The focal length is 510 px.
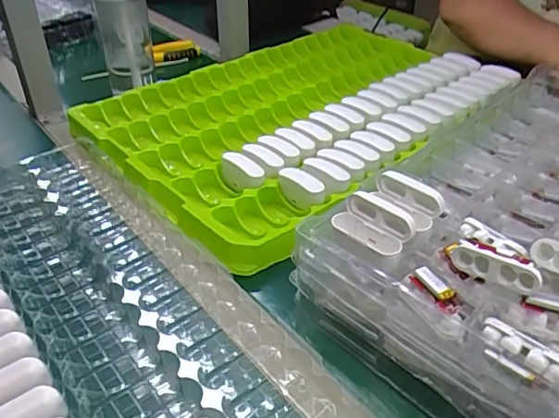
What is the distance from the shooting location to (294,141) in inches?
25.06

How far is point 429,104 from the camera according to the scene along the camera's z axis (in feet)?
2.392

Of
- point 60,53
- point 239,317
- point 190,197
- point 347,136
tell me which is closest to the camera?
point 239,317

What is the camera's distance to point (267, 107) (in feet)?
2.405

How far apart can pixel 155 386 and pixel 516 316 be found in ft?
0.901

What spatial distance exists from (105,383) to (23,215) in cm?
26.1

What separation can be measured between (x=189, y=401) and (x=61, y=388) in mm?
92

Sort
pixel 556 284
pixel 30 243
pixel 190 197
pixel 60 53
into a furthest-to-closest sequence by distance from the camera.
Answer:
1. pixel 60 53
2. pixel 190 197
3. pixel 30 243
4. pixel 556 284

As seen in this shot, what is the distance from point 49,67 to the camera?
74.6 cm

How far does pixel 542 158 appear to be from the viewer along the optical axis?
54.5 cm

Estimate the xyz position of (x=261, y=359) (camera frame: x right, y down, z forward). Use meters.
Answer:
(-0.014, 0.119, 0.405)

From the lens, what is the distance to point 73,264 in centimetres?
50.0

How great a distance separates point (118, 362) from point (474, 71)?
26.22 inches

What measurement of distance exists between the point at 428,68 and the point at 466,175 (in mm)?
287

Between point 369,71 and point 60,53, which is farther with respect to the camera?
point 60,53

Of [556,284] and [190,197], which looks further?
[190,197]

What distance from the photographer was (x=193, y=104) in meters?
0.745

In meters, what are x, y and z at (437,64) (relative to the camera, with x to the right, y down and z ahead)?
(0.245, -0.224, 0.797)

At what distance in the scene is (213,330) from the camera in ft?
1.412

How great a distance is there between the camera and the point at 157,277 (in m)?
0.482

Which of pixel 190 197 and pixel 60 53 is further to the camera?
pixel 60 53

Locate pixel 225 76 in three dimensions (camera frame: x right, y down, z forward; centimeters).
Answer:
(-8.8, -21.5, 83.4)

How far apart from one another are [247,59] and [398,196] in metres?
0.489
